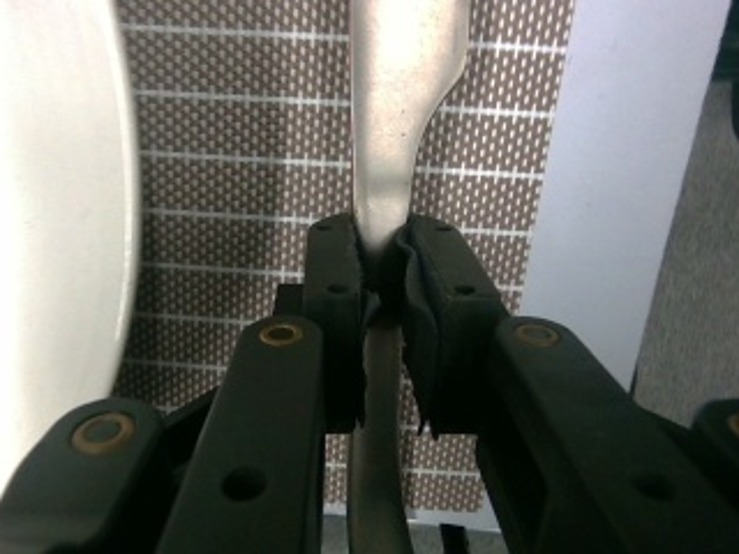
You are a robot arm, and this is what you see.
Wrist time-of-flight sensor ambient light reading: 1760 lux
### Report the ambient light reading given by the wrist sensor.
1760 lux

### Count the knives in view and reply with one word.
One

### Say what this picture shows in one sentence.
A black two-fingered gripper is closed around a silver knife that lies over a brown woven placemat next to a white plate.

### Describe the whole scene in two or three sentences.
Seen from the wrist camera, a black gripper holds a metal table knife over a brown woven mat with thin white lines. Part of a white plate is on the left, and a plain pale strip runs along the right of the mat. Beyond that strip, a grey surface is visible at the right edge.

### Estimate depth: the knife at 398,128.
Approx. 9.2 centimeters

